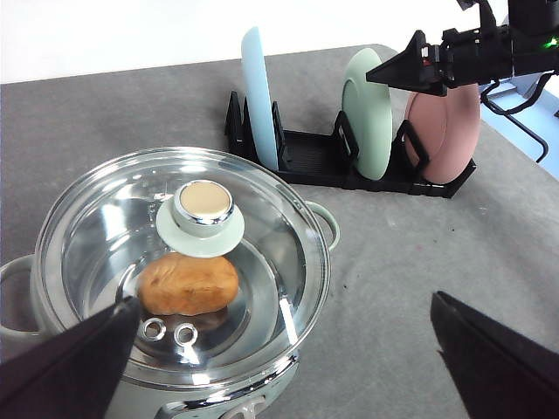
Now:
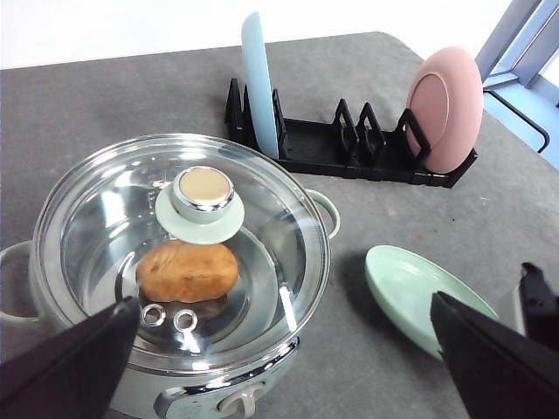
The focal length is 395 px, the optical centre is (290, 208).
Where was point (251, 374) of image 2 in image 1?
[251, 388]
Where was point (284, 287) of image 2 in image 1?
[284, 300]
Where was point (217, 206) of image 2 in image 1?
[218, 220]
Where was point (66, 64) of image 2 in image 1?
[68, 78]
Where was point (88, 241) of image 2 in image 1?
[89, 254]
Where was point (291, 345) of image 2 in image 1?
[291, 358]
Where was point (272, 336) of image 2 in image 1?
[272, 349]
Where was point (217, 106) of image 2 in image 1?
[218, 119]
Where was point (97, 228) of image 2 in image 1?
[98, 241]
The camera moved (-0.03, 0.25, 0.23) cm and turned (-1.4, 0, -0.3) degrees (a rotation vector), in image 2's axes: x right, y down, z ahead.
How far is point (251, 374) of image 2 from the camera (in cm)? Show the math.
In image 1: (251, 388)
Lens distortion: small
Without the rotation = (251, 388) rotated by (1.4, 0, 0.3) degrees = (251, 376)
Shift in y = 376 − 374 = 2 px, too small to triangulate
Estimated depth ≈ 29.8 cm
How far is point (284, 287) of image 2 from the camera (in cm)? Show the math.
In image 1: (284, 300)
Lens distortion: small
Without the rotation = (284, 300) rotated by (1.4, 0, 0.3) degrees = (284, 290)
Shift in y = 290 − 287 = 3 px, too small to triangulate
Estimated depth ≈ 43.1 cm
